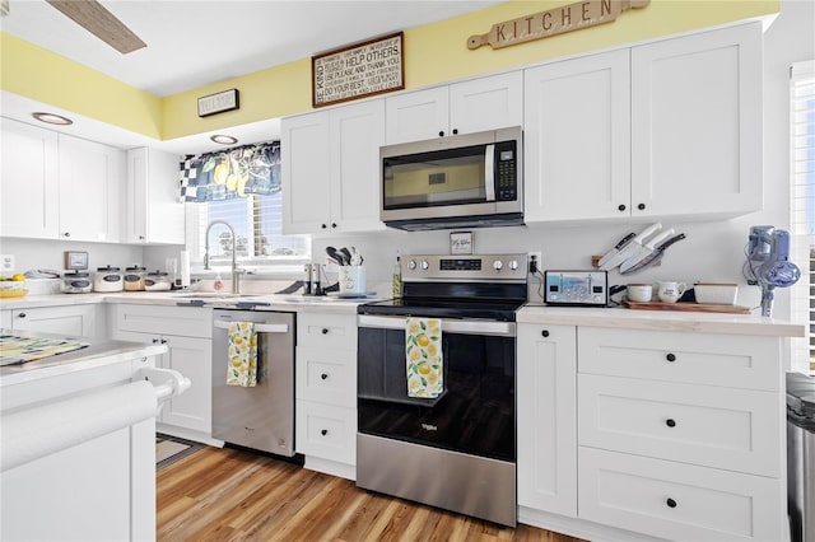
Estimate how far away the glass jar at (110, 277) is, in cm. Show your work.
Edge pixels: (93, 279), (123, 279)
Real size ≈ 25.4 cm
Apparent size = 123 − 93 = 30 px
Focal length ≈ 390 px
Distance = focal length × real size ÷ apparent size = 390 × 25.4 ÷ 30 = 330.2 cm
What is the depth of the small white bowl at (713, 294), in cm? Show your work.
Edge pixels: (694, 292), (738, 294)
Real size ≈ 20.2 cm
Apparent size = √((738 − 694)² + (294 − 292)²) = 44 px
Distance = focal length × real size ÷ apparent size = 390 × 20.2 ÷ 44 = 179.0 cm
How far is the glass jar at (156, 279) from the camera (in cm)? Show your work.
Edge pixels: (144, 281), (172, 281)
Real size ≈ 24.8 cm
Apparent size = 172 − 144 = 28 px
Distance = focal length × real size ÷ apparent size = 390 × 24.8 ÷ 28 = 345.4 cm
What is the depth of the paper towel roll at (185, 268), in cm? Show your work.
Edge pixels: (184, 249), (185, 287)
Real size ≈ 32.6 cm
Apparent size = √((185 − 184)² + (287 − 249)²) = 38 px
Distance = focal length × real size ÷ apparent size = 390 × 32.6 ÷ 38 = 334.6 cm
